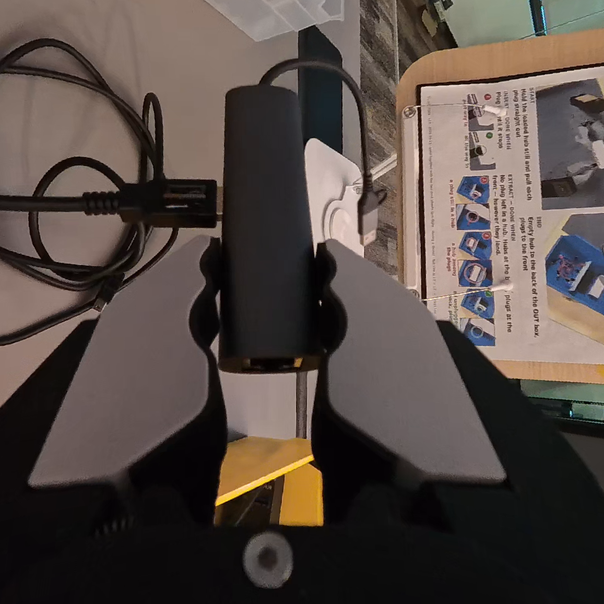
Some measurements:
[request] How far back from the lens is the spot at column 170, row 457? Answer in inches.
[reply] approx. 2.7 inches
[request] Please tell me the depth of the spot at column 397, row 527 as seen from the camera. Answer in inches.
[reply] approx. 2.3 inches
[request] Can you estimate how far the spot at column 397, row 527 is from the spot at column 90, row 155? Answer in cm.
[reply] approx. 30.8 centimetres
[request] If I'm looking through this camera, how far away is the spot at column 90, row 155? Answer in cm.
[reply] approx. 28.1 centimetres
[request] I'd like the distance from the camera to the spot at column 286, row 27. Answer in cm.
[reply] approx. 40.7 centimetres
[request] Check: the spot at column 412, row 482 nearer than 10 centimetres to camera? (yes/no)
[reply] yes
